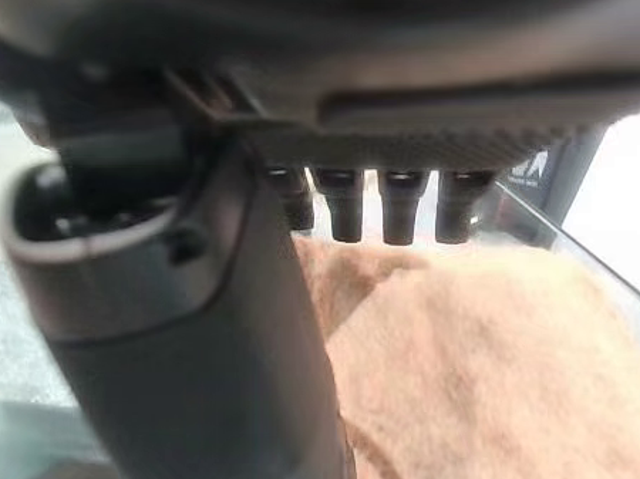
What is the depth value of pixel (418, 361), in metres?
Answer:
0.173 metres
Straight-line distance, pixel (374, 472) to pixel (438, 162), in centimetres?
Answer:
11.1 centimetres
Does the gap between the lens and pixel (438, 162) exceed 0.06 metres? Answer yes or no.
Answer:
yes
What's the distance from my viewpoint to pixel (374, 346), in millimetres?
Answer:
181 millimetres
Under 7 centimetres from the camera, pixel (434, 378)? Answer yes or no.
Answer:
no
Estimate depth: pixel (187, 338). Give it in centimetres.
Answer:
5.0 centimetres
